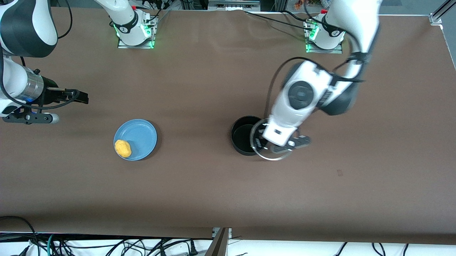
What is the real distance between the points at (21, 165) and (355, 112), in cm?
158.2
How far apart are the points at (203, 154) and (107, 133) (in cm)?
47.3
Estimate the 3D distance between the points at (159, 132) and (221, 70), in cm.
44.7
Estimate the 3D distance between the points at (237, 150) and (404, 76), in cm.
96.0
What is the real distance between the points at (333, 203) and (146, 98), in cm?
99.7
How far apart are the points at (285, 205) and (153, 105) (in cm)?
77.2
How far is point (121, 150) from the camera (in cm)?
100.9
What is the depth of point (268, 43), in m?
1.26
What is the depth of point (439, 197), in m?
1.01
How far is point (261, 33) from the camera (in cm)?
126.7
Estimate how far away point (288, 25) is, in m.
1.30
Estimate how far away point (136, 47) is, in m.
1.26
